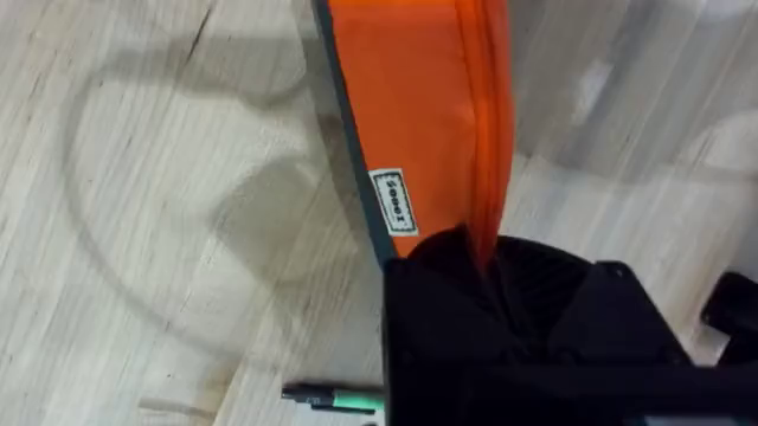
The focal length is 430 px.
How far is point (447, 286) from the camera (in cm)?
15.4
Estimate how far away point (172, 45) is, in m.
0.236
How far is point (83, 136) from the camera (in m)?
0.233
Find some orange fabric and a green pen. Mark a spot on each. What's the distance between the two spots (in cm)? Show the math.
Orange fabric: at (422, 47), depth ≈ 20.1 cm
Green pen: at (329, 398), depth ≈ 27.4 cm
Gap in the image plane ≈ 20.0 cm
Depth gap = 27.4 - 20.1 = 7.3 cm
Straight-line distance = sqrt(gap in the image plane^2 + depth gap^2) = sqrt(20.0^2 + 7.3^2) = 21.3 cm
